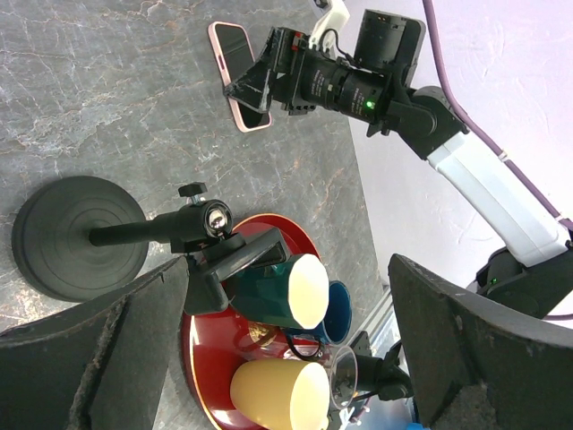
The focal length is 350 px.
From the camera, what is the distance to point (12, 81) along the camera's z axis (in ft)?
0.924

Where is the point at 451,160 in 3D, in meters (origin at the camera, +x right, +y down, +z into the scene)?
(0.181, -0.062, 0.394)

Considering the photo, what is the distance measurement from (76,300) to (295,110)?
0.332 m

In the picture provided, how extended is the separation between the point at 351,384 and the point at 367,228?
380 millimetres

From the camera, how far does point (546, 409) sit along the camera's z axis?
0.198 ft

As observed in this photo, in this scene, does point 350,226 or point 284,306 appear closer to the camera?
point 284,306

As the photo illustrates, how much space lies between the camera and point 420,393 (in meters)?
0.112

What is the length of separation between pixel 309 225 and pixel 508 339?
1.855ft

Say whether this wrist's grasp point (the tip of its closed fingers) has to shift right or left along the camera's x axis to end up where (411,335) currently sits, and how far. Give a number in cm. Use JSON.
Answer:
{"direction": "right", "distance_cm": 4.3}

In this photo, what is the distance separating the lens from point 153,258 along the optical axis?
14.62 inches

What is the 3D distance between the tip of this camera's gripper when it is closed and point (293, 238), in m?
0.421

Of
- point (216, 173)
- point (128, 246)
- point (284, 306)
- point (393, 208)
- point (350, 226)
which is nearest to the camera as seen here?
point (128, 246)

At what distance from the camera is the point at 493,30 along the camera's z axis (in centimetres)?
67.5

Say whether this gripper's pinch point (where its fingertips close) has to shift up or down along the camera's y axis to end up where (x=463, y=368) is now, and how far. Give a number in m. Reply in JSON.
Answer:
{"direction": "down", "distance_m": 0.018}

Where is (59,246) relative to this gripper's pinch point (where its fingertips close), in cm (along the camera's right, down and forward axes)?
(-18.9, 0.7, 13.5)

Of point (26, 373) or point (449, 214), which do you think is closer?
point (26, 373)

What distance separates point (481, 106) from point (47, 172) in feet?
2.484

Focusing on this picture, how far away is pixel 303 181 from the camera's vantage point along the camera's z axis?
2.077ft

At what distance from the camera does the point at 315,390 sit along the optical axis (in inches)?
15.93

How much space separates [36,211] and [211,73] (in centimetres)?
28.8

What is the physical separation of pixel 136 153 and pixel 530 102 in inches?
28.14

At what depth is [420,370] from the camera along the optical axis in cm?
11.1

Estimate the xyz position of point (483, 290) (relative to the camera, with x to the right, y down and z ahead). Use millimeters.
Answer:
(248, 96, 449)

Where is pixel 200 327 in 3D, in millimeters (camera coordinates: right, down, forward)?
(-104, 127, 399)

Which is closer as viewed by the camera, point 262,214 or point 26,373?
point 26,373

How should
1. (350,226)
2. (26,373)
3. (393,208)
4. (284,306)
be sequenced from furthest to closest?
(393,208) → (350,226) → (284,306) → (26,373)

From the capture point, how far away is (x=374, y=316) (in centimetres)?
82.5
